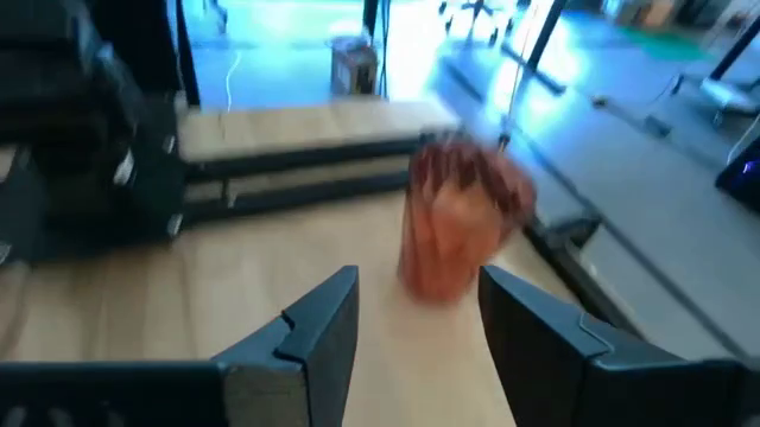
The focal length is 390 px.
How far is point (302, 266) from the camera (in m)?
0.322
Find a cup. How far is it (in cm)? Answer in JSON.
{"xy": [457, 225], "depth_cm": 26.1}
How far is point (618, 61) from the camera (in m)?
3.637
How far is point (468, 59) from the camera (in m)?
3.154
